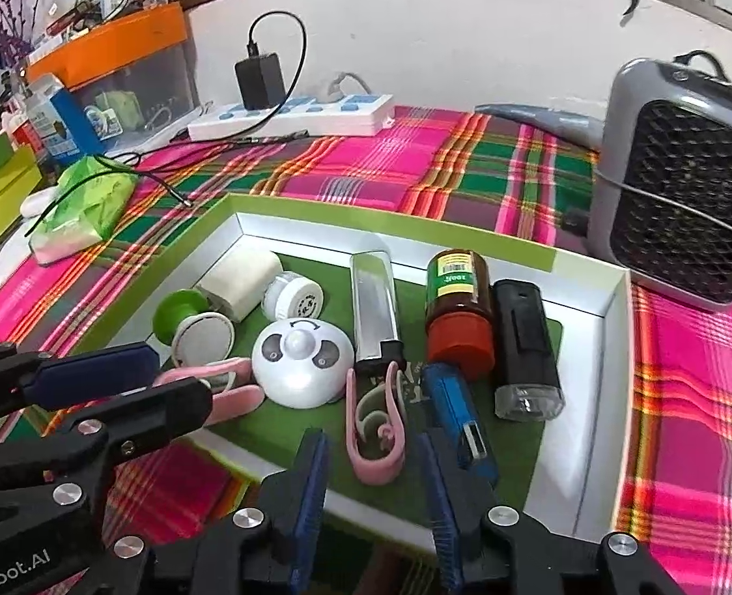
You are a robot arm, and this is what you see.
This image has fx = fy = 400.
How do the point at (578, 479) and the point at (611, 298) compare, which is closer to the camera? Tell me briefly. Looks like the point at (578, 479).
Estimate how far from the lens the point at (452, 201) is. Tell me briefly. Roughly 10.4 inches from the viewpoint.
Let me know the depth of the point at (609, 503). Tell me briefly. Estimated at 3.8 inches.
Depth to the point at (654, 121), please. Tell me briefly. About 5.5 inches from the camera.
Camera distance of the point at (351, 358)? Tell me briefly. I'd estimate 6.8 inches.
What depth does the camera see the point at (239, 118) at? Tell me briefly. I'd estimate 16.6 inches.
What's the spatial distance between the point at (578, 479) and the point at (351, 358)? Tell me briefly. ~4.3 inches
